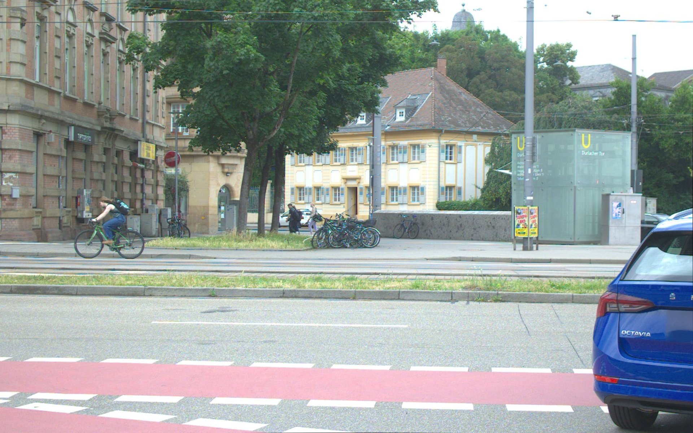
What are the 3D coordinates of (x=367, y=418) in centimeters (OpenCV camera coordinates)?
(16, 141, 854)

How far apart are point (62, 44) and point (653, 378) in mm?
35888

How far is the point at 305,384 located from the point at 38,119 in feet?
97.4

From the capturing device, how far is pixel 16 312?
610 inches

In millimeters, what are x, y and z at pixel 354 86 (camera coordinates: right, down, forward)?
(392, -4898, 48519)

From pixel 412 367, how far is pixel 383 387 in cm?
120

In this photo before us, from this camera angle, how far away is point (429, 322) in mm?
14352

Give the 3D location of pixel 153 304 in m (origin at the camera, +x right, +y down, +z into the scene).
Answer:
(-2.55, 1.22, 16.50)

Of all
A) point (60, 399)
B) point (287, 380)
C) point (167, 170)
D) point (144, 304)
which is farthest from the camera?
point (167, 170)

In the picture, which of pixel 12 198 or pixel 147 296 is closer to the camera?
pixel 147 296

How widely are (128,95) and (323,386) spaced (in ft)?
139

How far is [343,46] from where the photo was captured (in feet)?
116

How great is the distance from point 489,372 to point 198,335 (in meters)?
3.70

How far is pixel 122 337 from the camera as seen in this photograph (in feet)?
42.5

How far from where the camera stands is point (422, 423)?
8.42 m

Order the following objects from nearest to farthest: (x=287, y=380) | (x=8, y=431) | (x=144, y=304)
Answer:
(x=8, y=431)
(x=287, y=380)
(x=144, y=304)

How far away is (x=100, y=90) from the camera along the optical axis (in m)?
46.4

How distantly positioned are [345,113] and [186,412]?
41.5m

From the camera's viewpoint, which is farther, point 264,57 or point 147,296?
point 264,57

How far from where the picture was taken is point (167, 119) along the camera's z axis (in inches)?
2291

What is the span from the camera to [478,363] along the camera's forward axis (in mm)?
11257

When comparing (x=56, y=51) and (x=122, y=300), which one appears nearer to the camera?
(x=122, y=300)

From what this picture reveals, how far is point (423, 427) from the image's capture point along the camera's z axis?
26.9 ft
